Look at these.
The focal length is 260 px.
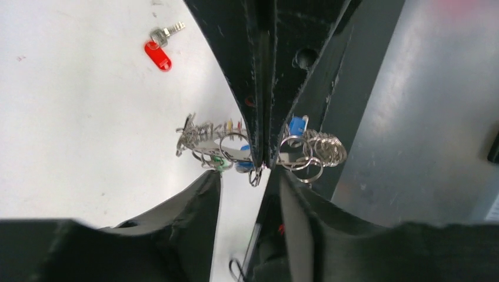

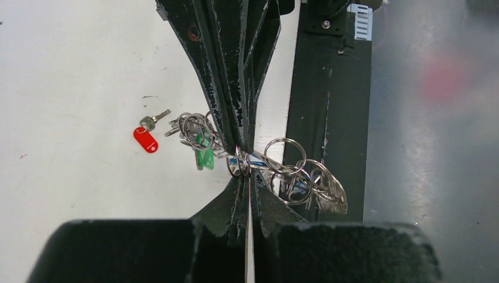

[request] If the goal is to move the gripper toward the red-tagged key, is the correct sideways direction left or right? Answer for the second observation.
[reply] Left
